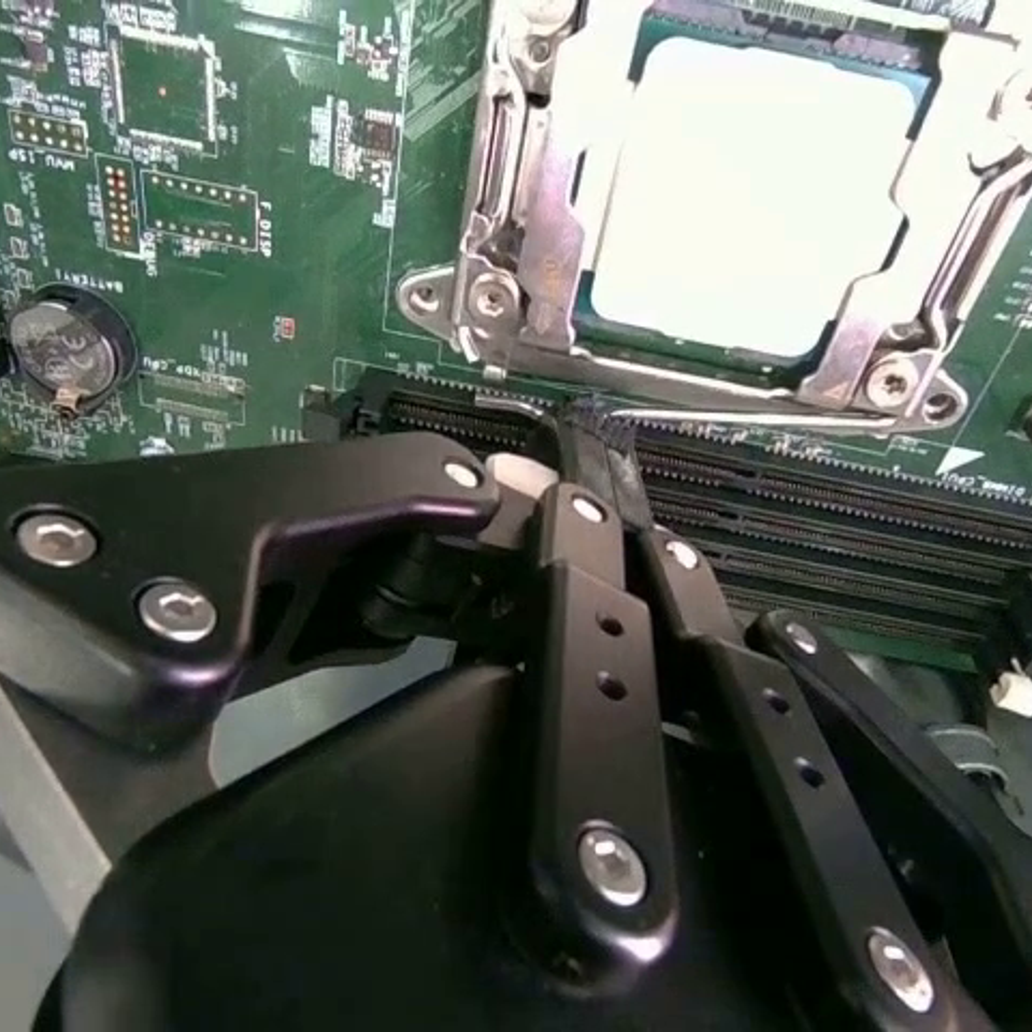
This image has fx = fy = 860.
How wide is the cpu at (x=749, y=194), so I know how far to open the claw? 4.3 cm.
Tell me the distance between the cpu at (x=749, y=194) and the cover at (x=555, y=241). 3.0 cm.
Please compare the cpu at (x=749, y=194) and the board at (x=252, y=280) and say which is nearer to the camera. The cpu.
